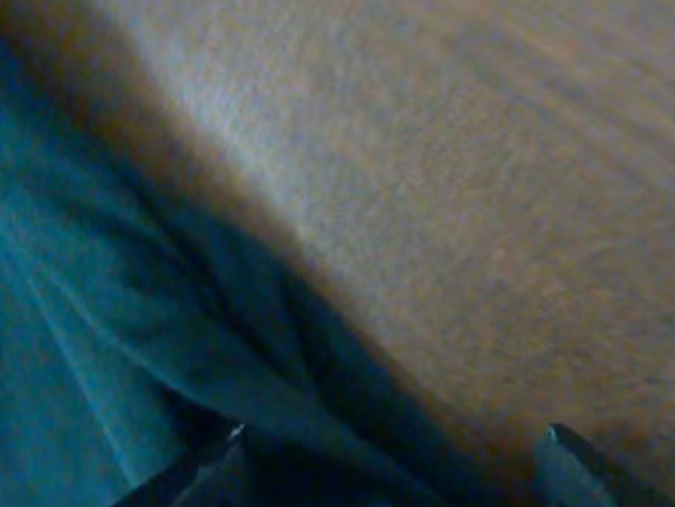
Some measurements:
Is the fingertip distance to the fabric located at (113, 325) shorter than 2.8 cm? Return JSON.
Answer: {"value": false}
